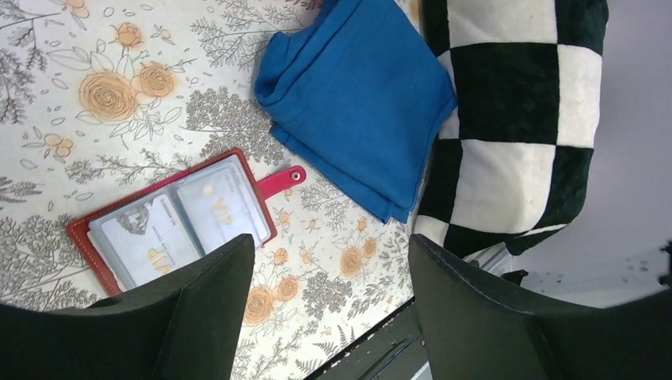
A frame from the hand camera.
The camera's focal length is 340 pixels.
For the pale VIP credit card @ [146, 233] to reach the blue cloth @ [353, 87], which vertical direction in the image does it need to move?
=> up
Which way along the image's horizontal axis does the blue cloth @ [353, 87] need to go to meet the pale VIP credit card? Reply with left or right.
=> left
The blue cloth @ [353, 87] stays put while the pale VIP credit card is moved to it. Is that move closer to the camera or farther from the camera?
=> farther
